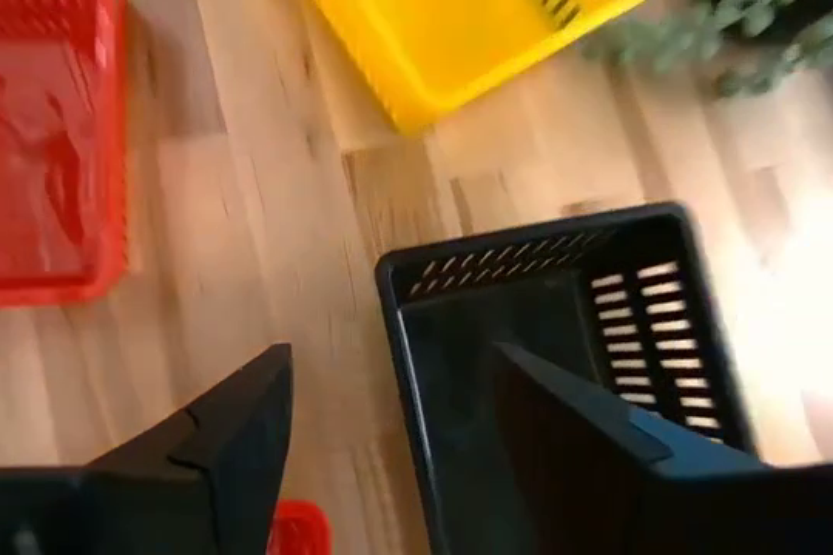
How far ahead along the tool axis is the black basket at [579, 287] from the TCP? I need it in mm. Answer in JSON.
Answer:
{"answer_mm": 109}
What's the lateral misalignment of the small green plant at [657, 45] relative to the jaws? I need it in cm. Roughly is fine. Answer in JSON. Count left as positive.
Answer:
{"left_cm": -13}
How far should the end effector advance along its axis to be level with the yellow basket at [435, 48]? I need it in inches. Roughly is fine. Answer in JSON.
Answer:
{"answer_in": 6}
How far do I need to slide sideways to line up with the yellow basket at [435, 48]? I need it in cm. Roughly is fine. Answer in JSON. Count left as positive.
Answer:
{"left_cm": -3}
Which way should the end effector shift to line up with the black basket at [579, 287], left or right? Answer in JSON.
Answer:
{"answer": "right"}
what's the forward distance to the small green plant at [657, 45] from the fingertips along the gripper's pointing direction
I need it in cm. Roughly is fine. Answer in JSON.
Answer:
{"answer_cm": 15}
